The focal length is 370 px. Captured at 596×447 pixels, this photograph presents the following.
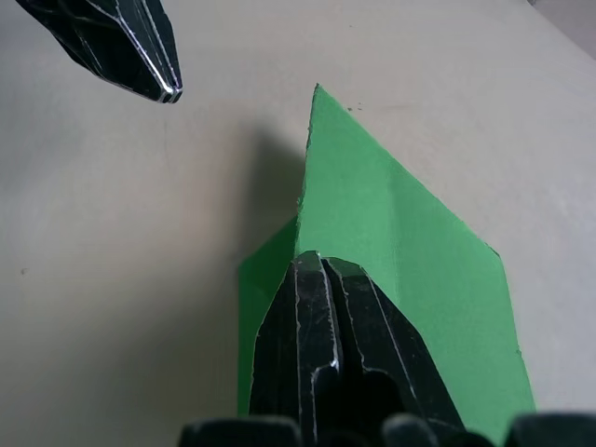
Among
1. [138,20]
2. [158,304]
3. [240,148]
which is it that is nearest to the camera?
[138,20]

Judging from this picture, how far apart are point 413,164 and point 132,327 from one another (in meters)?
0.136

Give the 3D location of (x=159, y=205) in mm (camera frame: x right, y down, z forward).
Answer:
(-53, -6, 139)

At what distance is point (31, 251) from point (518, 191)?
206mm

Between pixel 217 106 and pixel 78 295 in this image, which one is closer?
pixel 78 295

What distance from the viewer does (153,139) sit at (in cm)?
15.7

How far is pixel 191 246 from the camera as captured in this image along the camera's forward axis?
132 millimetres

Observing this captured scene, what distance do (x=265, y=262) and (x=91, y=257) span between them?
60 mm

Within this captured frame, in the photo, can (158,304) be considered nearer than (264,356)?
No

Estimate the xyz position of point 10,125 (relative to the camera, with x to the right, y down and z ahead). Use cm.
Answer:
(-11.8, -4.0, 14.7)

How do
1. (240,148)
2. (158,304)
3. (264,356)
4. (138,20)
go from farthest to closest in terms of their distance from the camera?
(240,148), (158,304), (138,20), (264,356)

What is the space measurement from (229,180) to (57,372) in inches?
3.44

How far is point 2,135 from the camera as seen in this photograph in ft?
0.473

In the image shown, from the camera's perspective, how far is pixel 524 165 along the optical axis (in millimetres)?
186

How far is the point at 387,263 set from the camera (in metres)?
0.134

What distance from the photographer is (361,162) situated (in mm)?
150

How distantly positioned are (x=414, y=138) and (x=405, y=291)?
85mm

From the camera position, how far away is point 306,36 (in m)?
0.212

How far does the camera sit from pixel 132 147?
0.152 metres

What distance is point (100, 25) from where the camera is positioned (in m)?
0.097

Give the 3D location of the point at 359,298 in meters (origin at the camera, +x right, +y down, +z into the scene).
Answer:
(0.012, 0.015, 0.071)

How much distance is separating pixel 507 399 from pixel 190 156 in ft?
0.498

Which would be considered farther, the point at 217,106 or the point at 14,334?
the point at 217,106
